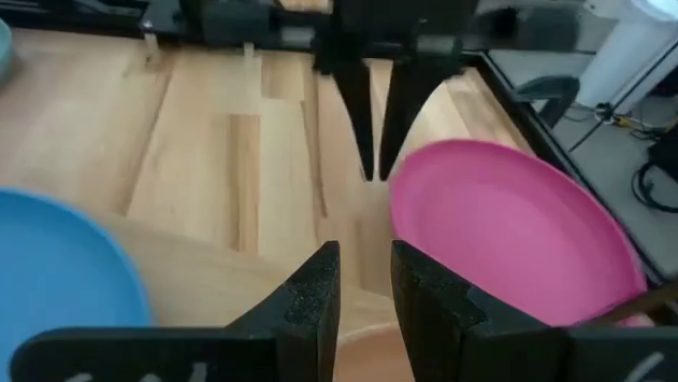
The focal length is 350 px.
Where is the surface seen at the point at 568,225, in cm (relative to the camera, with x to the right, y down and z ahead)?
(20.0, 3.0, 30.1)

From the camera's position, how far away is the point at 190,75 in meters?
0.372

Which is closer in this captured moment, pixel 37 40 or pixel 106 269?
pixel 106 269

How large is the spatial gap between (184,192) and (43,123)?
0.147 meters

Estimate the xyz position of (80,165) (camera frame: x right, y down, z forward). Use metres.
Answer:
(-0.203, -0.020, 0.269)

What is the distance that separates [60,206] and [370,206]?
0.205 metres

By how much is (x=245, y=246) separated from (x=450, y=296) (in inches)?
7.86

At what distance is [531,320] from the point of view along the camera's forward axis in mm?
60

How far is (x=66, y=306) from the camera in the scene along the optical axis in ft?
0.486

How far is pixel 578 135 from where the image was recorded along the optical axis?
79.79 inches

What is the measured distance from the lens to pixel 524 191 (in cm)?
32.4

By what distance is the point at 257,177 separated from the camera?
11.49 inches

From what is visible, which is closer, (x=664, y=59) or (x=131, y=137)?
(x=131, y=137)

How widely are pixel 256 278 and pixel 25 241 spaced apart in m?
0.108

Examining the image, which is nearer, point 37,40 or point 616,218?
point 616,218

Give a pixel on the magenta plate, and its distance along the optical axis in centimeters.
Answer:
(510, 230), 30.0 centimeters

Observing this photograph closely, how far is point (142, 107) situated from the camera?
0.325m

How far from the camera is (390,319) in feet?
0.604
